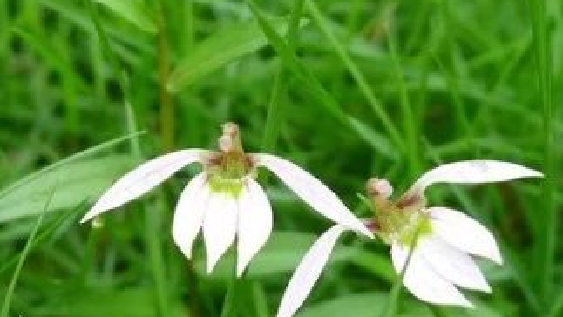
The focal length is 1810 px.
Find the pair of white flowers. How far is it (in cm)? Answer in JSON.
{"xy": [393, 222], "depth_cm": 12.4}
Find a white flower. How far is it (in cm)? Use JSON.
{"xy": [223, 199], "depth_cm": 12.3}
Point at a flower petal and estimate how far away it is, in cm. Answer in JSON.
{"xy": [473, 173], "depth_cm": 12.1}
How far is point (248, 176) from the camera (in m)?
0.123
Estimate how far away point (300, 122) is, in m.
0.173
